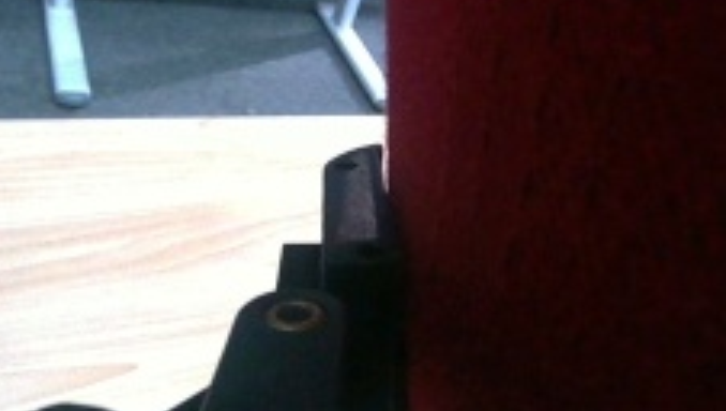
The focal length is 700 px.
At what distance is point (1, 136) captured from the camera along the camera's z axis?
1.361 feet

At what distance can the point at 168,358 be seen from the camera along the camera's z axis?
0.339 metres

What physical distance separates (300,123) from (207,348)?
0.222 metres

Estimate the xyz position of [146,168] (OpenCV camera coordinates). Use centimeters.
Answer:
(-13.7, -2.3, 43.4)

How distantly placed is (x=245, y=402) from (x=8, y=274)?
1.082 ft

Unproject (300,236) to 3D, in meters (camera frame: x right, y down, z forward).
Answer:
(-0.039, 0.018, 0.431)

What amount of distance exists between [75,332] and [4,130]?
162 mm

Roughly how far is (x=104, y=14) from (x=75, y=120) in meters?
1.367

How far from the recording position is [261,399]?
0.202ft

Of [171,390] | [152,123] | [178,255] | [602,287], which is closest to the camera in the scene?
[602,287]

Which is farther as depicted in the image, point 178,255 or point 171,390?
point 178,255

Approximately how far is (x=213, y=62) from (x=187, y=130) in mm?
1234

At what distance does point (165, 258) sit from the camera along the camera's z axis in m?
0.385

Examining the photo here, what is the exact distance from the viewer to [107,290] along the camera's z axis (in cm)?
35.7

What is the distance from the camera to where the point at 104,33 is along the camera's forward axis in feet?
5.275

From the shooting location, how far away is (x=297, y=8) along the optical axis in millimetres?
1994

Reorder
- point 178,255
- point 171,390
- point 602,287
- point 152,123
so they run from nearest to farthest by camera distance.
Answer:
point 602,287
point 171,390
point 178,255
point 152,123

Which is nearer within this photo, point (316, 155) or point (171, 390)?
point (171, 390)

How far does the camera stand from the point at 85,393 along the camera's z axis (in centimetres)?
31.2

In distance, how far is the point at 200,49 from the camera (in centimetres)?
167.4

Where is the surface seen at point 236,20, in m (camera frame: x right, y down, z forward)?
(-0.339, -0.493, 1.836)

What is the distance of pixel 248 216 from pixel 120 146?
97mm

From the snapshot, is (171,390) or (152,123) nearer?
(171,390)
